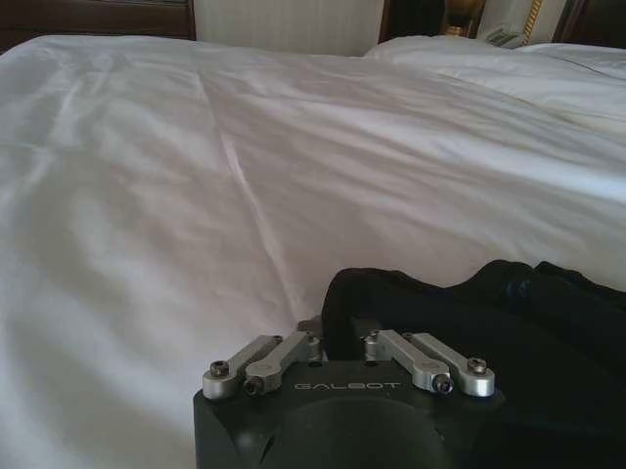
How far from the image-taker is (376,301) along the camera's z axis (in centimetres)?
23.5

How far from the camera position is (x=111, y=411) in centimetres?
18.3

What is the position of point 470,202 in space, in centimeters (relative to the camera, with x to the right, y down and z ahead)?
(16.6, -4.0, 40.7)

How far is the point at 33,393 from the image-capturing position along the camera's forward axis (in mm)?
186

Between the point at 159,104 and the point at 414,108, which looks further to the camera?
the point at 414,108

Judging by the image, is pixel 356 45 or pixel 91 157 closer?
pixel 91 157

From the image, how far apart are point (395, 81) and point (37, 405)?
883 millimetres

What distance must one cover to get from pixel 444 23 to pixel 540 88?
177.9cm

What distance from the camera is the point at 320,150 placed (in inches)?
19.31

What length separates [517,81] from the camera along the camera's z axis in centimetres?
89.1

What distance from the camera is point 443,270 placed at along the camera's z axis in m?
0.31

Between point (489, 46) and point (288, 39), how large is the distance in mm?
2329

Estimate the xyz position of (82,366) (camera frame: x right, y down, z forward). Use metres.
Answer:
(-0.121, 0.067, 0.201)

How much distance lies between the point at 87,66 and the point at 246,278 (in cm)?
78.1

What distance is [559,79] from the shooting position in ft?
2.71

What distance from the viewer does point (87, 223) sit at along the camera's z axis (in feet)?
1.01

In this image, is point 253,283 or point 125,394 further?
point 253,283
